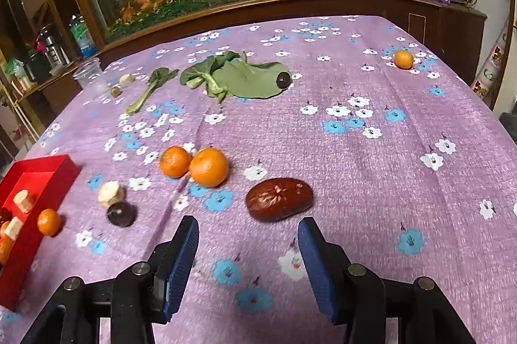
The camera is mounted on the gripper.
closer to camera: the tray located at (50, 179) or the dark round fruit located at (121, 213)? the dark round fruit
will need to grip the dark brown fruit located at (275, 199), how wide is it 0.031 metres
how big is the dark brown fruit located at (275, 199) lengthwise 0.050 metres
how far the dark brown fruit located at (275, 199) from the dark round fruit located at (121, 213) 0.143 metres
